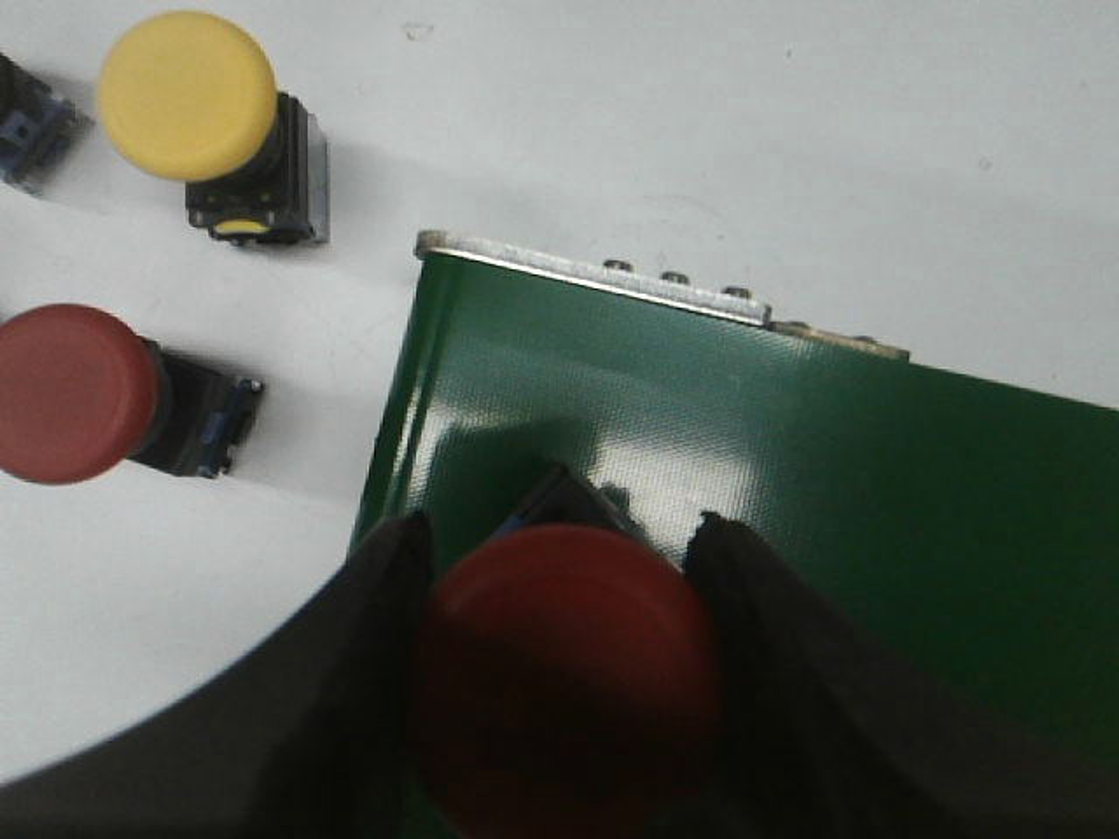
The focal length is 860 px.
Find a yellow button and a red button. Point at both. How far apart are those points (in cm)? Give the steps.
Yellow button: at (187, 83), depth ≈ 18.6 cm
Red button: at (79, 383), depth ≈ 17.8 cm
Gap in the image plane ≈ 6.7 cm
Depth gap = 18.6 − 17.8 = 0.8 cm
Total distance = √(gap in the image plane² + depth gap²) = √(6.7² + 0.8²) = 6.7 cm
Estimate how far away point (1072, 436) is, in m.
0.191
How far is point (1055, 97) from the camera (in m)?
0.275
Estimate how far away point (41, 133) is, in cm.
24.1
